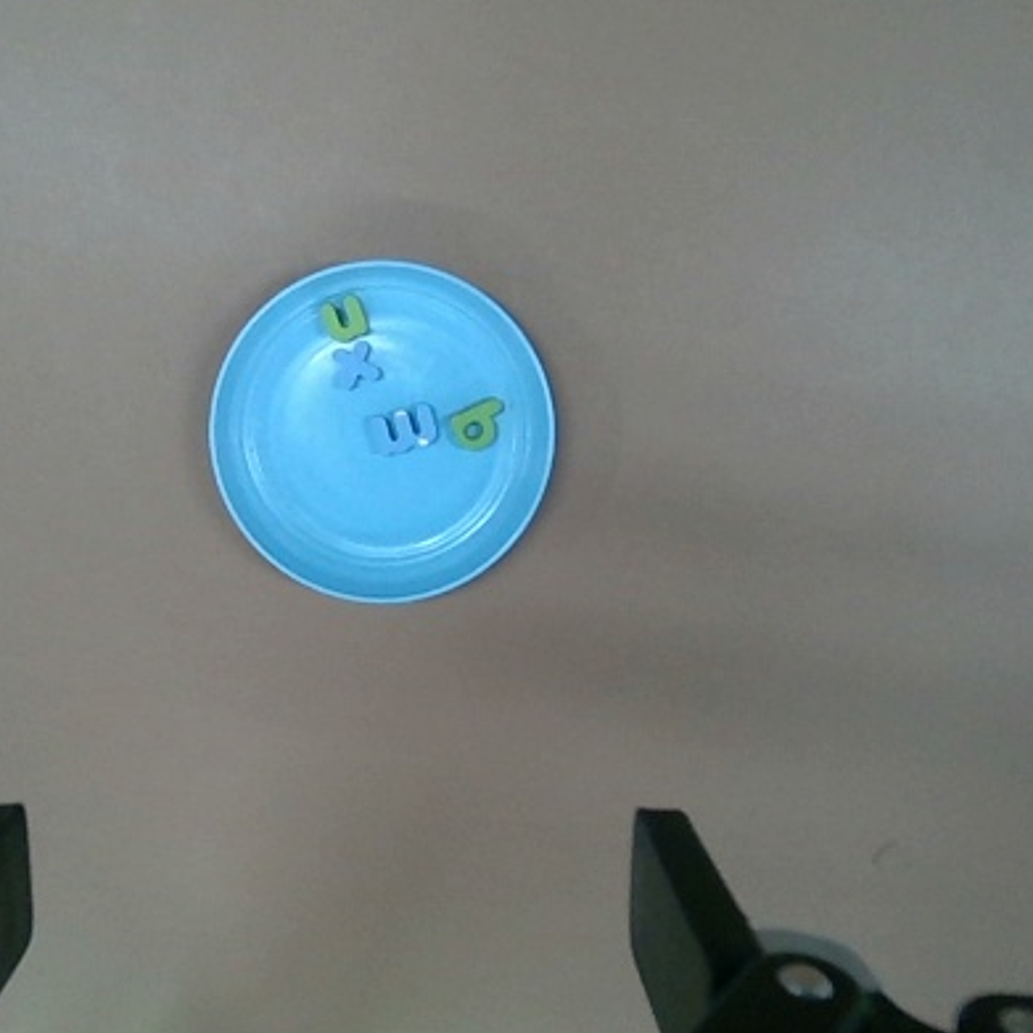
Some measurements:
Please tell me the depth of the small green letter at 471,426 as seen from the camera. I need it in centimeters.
60.6cm
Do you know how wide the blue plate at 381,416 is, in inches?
7.9in
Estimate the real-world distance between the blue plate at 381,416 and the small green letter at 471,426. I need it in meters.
0.053m
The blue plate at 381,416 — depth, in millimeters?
609mm
